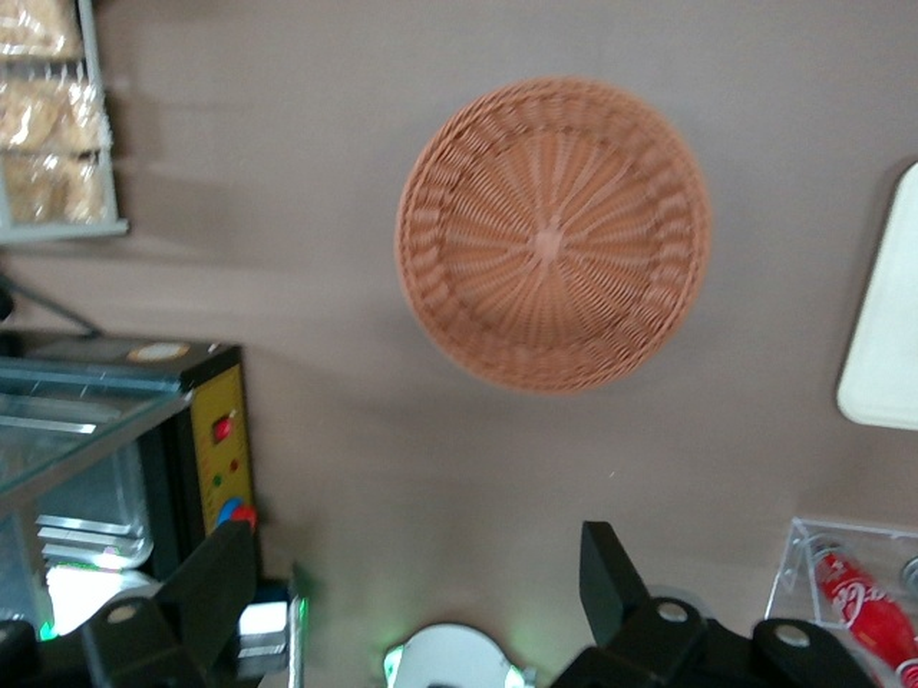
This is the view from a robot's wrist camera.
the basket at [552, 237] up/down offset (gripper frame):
10 centimeters up
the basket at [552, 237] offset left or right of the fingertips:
11 centimeters right
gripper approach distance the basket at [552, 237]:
42 centimeters
